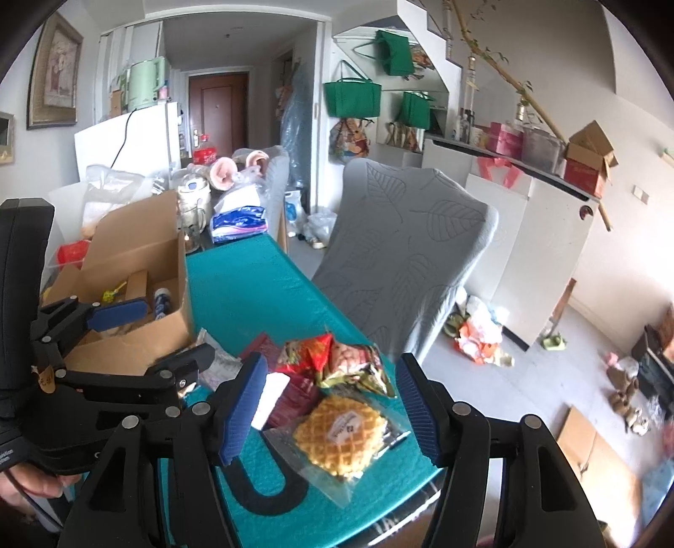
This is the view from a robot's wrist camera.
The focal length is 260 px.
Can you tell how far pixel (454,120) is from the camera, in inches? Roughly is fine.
53 inches.

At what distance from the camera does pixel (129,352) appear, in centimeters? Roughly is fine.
25 centimeters.

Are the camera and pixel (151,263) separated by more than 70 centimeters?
No.

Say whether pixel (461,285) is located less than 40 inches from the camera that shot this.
Yes.

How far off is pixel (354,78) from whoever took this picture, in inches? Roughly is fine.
59 inches.

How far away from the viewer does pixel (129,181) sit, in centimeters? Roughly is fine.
48 centimeters.

